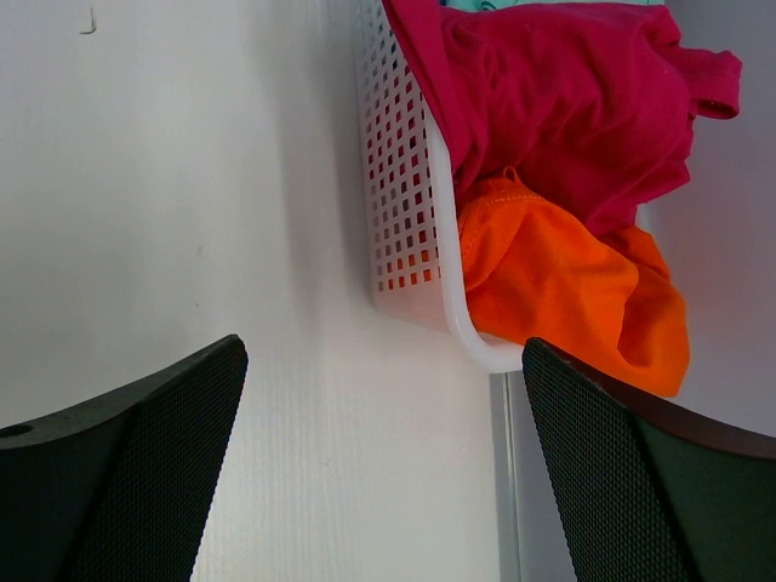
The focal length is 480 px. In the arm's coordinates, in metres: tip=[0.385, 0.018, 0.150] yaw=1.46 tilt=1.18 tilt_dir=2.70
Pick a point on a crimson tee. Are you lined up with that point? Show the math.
Crimson tee: pixel (570, 98)
Spot straight below the gripper: (224, 360)
Gap right in the picture ≈ 0.120 m
Gap up in the picture ≈ 0.135 m
Picture right, in the arm's axes = (cos(yaw), sin(yaw)) = (cos(1.46), sin(1.46)) = (0.111, 0.994)
Picture up, in the arm's axes = (-sin(yaw), cos(yaw)) = (-0.994, 0.111)
Move = gap right × picture right + gap up × picture up = 0.120 × (0.111, 0.994) + 0.135 × (-0.994, 0.111) = (-0.121, 0.134) m
Target = tip + move = (0.385, 0.018) + (-0.121, 0.134) = (0.264, 0.152) m
Distance to move = √((-0.121)² + 0.134²) = 0.181 m
Lined up (within 0.02 m)? 0.181 ≥ 0.02, so no
